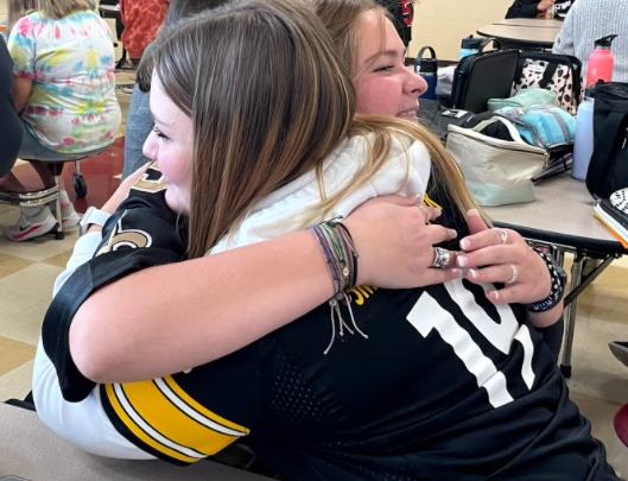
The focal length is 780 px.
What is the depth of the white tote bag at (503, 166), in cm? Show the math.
Edge pixels: (451, 155), (548, 155)
Real size ~ 23.8 cm
Size in pixels = 548 - 451 = 97 px
Distance = focal length * real size / size in pixels = 780 * 23.8 / 97 = 191.4 cm
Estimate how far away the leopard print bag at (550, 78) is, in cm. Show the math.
Edge pixels: (515, 72), (581, 87)
Real size ~ 23.4 cm
Size in pixels = sqrt((581 - 515)**2 + (87 - 72)**2) = 68 px
Distance = focal length * real size / size in pixels = 780 * 23.4 / 68 = 268.4 cm
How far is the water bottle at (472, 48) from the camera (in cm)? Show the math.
Edge pixels: (459, 59), (482, 38)
Real size ~ 12.2 cm
Size in pixels = sqrt((482 - 459)**2 + (59 - 38)**2) = 31 px
Distance = focal length * real size / size in pixels = 780 * 12.2 / 31 = 307.0 cm
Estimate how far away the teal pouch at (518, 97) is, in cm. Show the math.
Edge pixels: (487, 102), (556, 95)
Real size ~ 22.1 cm
Size in pixels = sqrt((556 - 487)**2 + (102 - 95)**2) = 69 px
Distance = focal length * real size / size in pixels = 780 * 22.1 / 69 = 249.8 cm
